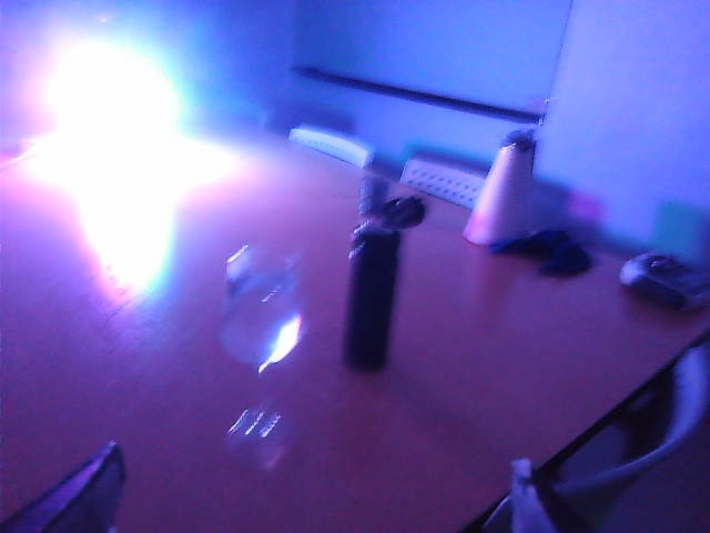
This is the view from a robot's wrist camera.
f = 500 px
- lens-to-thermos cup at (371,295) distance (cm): 65.1
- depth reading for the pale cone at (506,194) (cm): 109.8
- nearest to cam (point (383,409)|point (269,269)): point (383,409)
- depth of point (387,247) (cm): 61.9
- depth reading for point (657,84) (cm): 135.3
